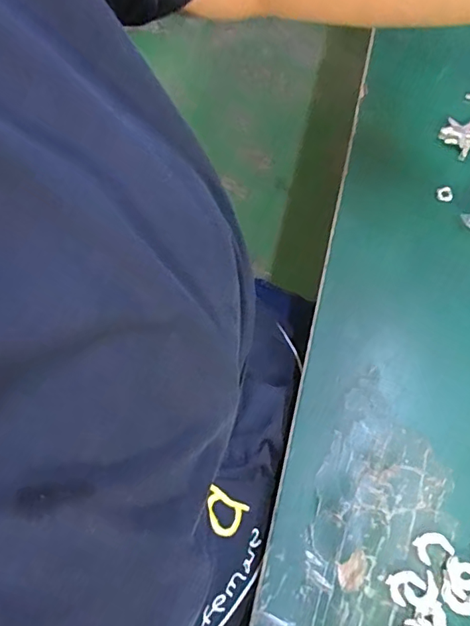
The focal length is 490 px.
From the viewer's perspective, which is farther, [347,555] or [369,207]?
[369,207]

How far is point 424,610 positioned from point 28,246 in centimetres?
25.7

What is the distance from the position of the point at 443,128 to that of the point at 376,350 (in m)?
0.17

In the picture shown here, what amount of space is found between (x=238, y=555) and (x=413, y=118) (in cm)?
32.0

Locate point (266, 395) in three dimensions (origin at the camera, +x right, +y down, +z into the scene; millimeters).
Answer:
(20, 50, 293)

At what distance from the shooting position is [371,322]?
310mm

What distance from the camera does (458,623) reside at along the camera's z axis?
24.3 cm

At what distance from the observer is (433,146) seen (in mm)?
348

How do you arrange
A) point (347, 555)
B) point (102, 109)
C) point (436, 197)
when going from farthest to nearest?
point (436, 197) > point (347, 555) > point (102, 109)

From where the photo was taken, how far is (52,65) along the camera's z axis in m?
0.16

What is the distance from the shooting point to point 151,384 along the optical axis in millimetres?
175

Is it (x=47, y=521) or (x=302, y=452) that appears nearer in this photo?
(x=47, y=521)

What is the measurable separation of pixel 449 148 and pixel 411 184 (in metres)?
0.04

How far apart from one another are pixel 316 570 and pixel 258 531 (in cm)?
3.9

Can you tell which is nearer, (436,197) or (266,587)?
(266,587)

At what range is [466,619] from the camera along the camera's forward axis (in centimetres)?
24.4

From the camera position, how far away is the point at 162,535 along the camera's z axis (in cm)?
17.0

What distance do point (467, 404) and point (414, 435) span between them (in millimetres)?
38

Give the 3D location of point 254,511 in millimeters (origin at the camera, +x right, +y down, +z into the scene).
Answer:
(12, 114, 275)

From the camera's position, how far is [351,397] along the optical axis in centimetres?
29.3

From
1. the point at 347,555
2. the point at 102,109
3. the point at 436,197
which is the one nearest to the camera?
the point at 102,109

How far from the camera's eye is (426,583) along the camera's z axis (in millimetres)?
251

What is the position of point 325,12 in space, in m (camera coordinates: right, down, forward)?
(0.048, -0.156, 0.255)
